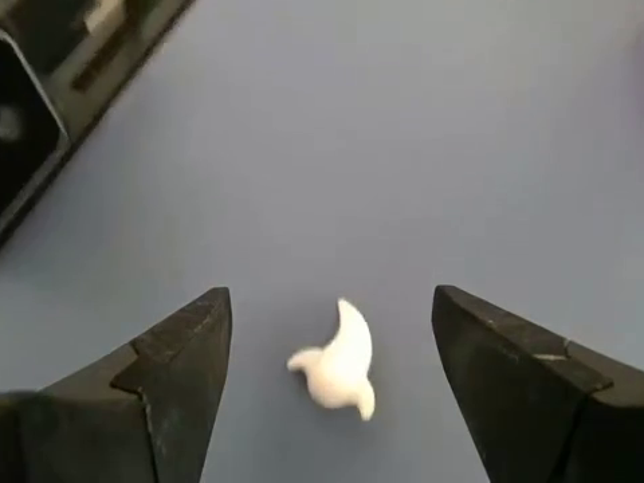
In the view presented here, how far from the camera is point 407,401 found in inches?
5.24

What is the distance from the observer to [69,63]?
13.6 centimetres

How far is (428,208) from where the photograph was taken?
0.16m

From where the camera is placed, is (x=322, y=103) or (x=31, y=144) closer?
(x=31, y=144)

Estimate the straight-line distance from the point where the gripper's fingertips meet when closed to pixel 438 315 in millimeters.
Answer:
26

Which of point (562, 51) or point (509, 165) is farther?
point (562, 51)

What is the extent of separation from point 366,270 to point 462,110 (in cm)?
8.1

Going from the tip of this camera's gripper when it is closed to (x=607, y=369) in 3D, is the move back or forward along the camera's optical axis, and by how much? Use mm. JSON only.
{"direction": "back", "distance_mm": 42}

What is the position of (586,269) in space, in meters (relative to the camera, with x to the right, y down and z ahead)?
(0.097, 0.010, 0.168)

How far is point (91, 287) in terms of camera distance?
119mm

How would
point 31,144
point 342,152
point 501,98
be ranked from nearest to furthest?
point 31,144
point 342,152
point 501,98

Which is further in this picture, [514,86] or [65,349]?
[514,86]

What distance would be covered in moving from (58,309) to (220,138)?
73 mm

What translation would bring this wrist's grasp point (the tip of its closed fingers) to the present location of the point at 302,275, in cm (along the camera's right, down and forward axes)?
(-0.8, -0.8, 2.8)

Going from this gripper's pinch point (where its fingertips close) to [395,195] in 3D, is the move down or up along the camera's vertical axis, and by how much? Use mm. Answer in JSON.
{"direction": "up", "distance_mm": 35}

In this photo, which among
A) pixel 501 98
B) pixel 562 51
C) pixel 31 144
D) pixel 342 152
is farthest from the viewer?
pixel 562 51

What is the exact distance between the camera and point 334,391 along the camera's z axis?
0.12 meters

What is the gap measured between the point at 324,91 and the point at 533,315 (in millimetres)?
109

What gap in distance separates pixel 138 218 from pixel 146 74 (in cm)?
5.4

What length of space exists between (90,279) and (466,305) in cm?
10.0

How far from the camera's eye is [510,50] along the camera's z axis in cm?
19.7

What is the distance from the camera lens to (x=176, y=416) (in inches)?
2.72

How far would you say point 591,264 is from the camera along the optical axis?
169 mm

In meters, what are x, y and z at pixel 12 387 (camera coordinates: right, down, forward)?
(-0.080, 0.038, 0.106)

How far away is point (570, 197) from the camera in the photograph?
17.7 centimetres

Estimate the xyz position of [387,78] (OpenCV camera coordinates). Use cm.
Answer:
(2.5, -6.4, 17.3)

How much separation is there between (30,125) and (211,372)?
0.08 meters
